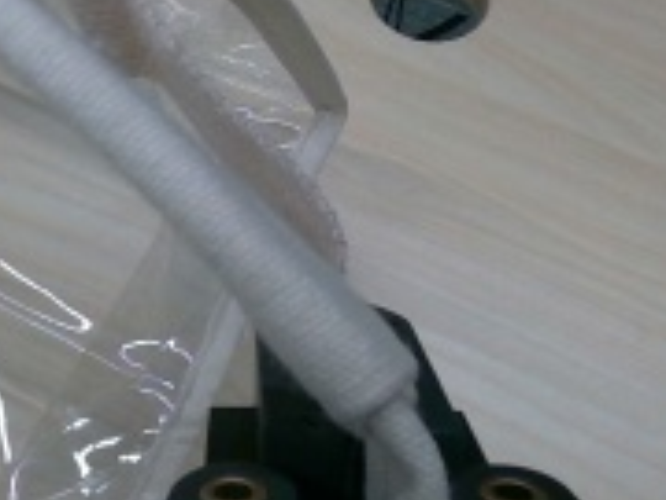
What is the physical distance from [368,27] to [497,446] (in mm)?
175

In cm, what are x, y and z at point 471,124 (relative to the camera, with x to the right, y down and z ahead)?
(5.3, -4.8, 32.2)

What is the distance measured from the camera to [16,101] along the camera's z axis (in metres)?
0.306

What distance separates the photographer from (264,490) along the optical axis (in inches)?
2.95

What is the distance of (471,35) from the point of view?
341 mm

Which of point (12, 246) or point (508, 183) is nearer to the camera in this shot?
point (12, 246)

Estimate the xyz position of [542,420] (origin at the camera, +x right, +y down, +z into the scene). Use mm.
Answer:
(69, 57, 271)

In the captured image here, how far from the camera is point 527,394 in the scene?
275 mm

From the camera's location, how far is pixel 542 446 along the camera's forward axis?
0.877ft

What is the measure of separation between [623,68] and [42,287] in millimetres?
242

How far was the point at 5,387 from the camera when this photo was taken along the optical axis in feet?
0.846

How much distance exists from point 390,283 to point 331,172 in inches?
1.94

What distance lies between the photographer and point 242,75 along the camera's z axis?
0.321 m

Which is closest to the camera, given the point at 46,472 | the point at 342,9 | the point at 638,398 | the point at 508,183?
the point at 46,472

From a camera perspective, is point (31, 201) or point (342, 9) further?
point (342, 9)

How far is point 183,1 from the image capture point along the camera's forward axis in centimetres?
33.3

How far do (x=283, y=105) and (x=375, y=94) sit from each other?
0.037m

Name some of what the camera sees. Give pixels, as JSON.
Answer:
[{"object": "white cord", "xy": [216, 220]}]
